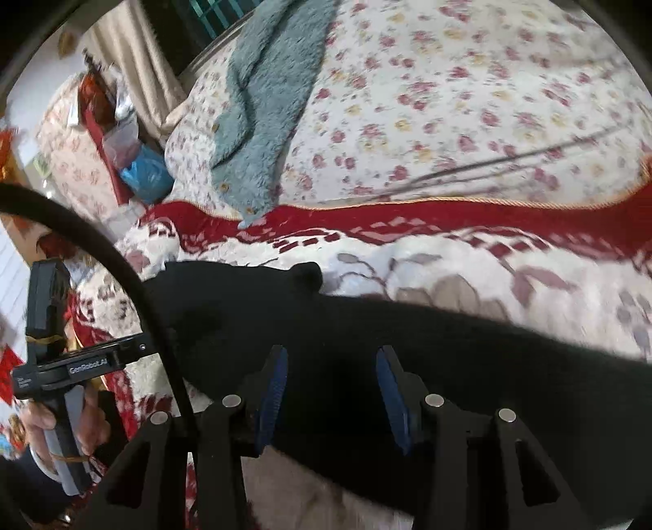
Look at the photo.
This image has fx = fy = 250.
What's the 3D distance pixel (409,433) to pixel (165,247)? Just about 673 mm.
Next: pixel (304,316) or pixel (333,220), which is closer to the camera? Pixel (304,316) sits closer.
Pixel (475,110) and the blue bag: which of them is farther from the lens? Looks like the blue bag.
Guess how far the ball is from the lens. The camera can't see the ball from here.
